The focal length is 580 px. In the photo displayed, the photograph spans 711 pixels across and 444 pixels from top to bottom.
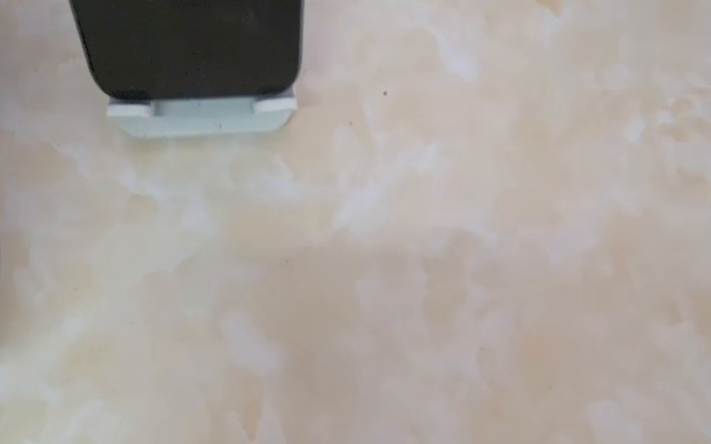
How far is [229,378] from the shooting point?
0.192 metres

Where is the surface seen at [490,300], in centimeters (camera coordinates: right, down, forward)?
(4.8, 2.8, 21.8)

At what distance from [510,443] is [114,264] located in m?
0.151

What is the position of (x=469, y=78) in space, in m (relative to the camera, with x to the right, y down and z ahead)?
(0.043, -0.050, 0.252)

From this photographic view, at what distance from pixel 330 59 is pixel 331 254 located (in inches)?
3.00

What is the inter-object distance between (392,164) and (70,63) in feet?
0.424

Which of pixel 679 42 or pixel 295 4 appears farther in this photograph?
pixel 679 42

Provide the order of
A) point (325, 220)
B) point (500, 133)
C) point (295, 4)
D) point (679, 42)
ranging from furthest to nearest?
point (679, 42) > point (500, 133) > point (325, 220) > point (295, 4)

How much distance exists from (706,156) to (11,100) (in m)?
0.269

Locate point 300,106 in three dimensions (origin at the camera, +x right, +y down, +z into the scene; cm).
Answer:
(-2.3, -4.0, 23.6)

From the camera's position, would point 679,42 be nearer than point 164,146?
No

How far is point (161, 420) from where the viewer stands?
18.3 cm

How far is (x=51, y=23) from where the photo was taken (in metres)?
0.233

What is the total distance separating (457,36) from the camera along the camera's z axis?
0.849 ft

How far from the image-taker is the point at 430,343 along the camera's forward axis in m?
0.208

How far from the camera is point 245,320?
0.200 meters

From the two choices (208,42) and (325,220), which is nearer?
(208,42)

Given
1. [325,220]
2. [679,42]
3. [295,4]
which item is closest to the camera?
[295,4]

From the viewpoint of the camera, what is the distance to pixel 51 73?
8.87 inches

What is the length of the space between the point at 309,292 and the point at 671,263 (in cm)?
13.7

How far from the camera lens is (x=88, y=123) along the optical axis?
0.220 meters

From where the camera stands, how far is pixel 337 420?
0.631ft

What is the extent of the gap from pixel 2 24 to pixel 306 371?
17.3 cm
